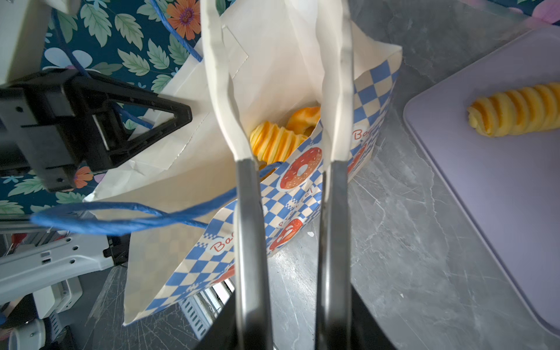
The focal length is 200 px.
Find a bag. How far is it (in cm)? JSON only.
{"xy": [183, 170], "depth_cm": 23.9}
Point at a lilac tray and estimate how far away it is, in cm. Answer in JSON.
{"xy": [500, 174], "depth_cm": 31.7}
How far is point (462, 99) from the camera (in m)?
0.35
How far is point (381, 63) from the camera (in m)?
0.13
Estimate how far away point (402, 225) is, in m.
0.35
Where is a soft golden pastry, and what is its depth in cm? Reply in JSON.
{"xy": [516, 112], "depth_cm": 29.2}
